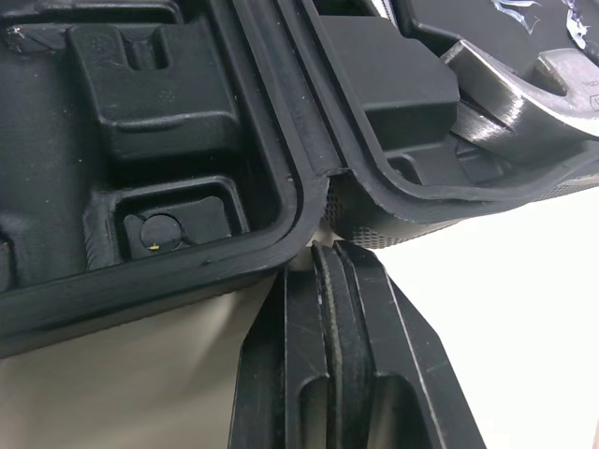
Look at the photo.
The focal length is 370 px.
Input: is the point at (x=317, y=325) closer than 40 mm to the camera
Output: no
Input: How far is the point at (x=508, y=387) from where the picture was taken? Report lengths in mm.
Output: around 103 mm
Input: Does the point at (x=166, y=121) sit beyond the 200 mm mark from the camera?
Output: no
Input: distance the point at (x=500, y=281) and the point at (x=123, y=435)
Report lengths in mm.
Output: around 112 mm
Input: How far from the camera would you say the point at (x=376, y=141) is? Report lengths in mm.
Output: around 84 mm
Input: What's the distance from my viewpoint to the point at (x=422, y=28)? Report lengths in mm.
Output: around 115 mm
Input: what's the real distance the point at (x=376, y=141) to the point at (x=508, y=387)
Report lengths in mm.
Output: around 79 mm
Input: How far does the point at (x=123, y=435) lie from the point of view of this shot? Report lengths in mm.
Output: around 78 mm
